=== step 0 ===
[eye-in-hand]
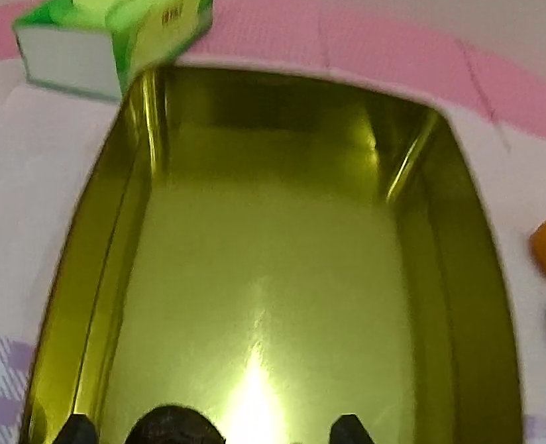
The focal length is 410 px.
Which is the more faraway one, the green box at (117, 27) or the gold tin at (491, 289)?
the green box
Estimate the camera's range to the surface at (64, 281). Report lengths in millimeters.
~130 mm
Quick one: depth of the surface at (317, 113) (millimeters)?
~239 mm
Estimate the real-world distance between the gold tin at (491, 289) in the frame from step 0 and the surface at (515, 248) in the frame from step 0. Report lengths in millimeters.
~100 mm
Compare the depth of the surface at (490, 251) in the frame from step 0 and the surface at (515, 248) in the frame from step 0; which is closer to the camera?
the surface at (490, 251) in the frame from step 0
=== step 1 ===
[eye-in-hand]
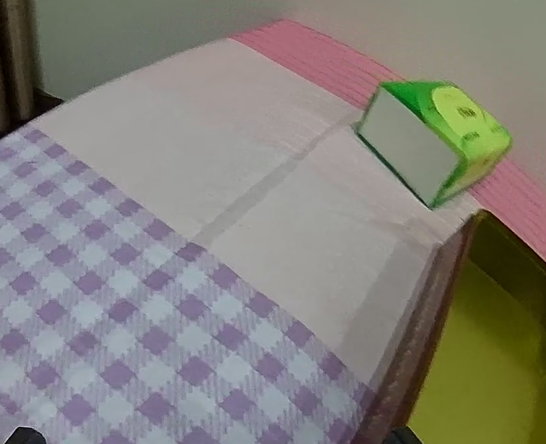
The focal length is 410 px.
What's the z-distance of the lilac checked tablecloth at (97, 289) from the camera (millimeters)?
~200 mm
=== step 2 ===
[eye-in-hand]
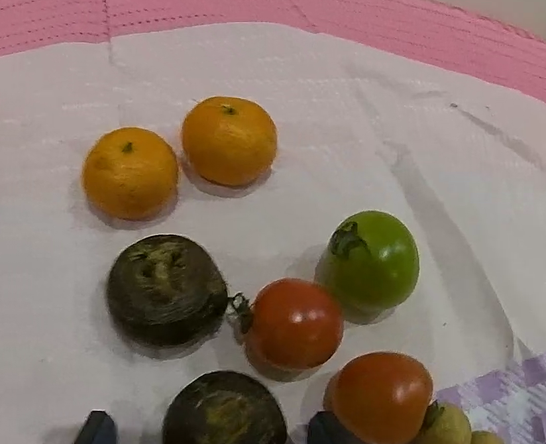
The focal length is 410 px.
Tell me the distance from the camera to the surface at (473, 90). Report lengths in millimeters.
~315 mm
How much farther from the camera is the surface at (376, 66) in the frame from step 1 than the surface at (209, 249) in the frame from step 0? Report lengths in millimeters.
299 mm
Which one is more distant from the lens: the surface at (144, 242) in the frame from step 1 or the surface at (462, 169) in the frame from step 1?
the surface at (462, 169) in the frame from step 1
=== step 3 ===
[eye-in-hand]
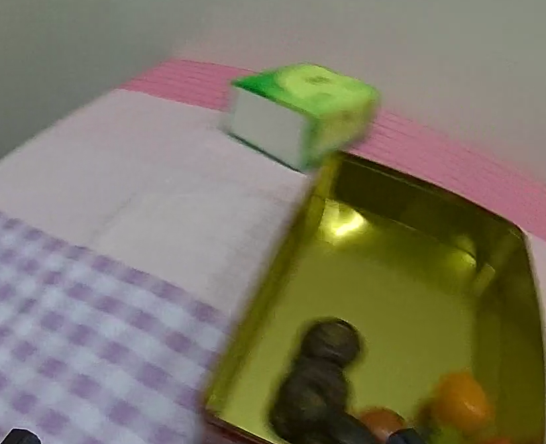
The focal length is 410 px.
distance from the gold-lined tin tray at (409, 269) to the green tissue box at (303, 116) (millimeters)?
~154 mm
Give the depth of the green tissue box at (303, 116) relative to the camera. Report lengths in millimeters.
~348 mm
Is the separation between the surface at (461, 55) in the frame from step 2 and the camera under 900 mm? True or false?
true
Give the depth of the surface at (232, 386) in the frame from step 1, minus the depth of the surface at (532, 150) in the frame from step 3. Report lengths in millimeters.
-277 mm
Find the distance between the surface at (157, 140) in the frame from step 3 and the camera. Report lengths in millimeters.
~393 mm
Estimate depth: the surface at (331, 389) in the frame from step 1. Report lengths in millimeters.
~201 mm
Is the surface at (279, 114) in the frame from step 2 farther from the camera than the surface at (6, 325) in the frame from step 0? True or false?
true
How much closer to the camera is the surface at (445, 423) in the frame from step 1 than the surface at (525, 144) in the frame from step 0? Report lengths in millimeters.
108 mm
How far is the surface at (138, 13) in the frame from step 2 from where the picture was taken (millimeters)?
~263 mm
